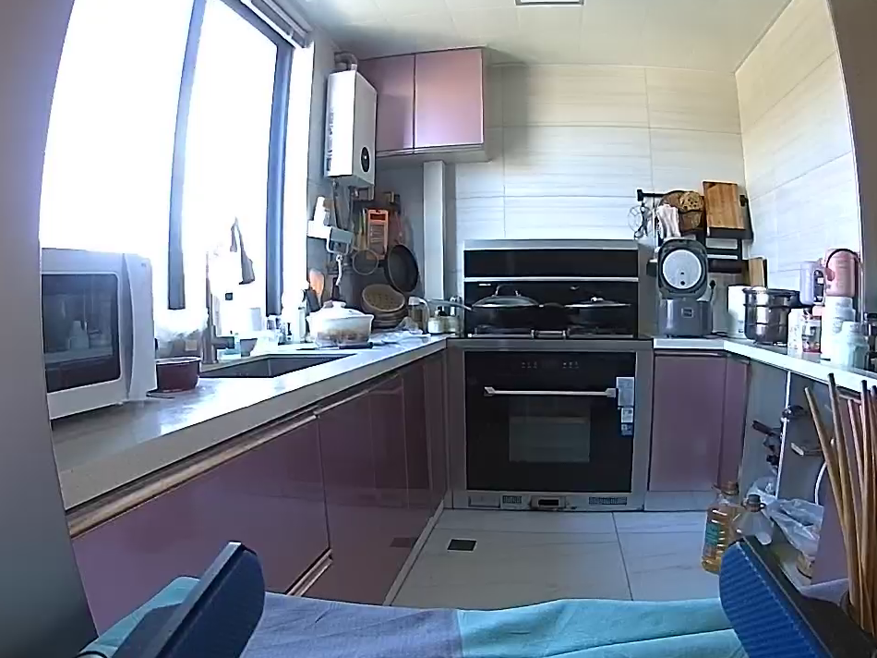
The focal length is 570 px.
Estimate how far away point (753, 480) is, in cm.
203.4
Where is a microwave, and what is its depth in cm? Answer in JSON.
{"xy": [97, 298], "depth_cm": 70.5}
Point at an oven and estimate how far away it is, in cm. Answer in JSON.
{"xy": [554, 419], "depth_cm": 248.0}
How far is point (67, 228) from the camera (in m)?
1.091
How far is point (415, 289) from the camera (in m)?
2.940
